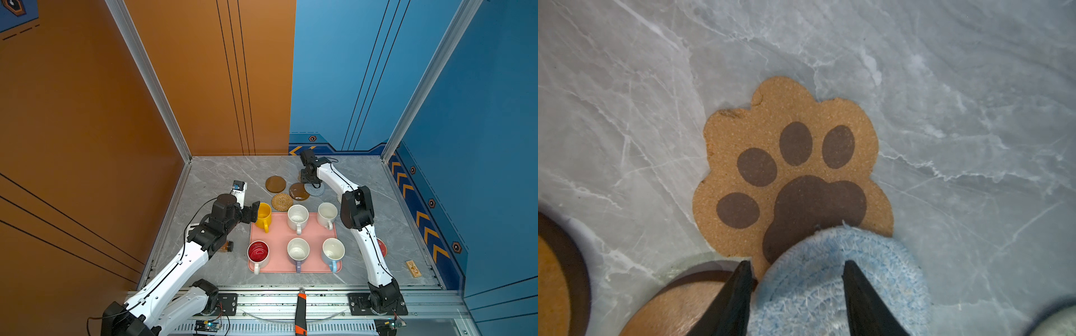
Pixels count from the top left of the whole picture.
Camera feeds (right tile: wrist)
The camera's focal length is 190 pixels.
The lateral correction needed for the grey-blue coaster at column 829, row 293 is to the right.
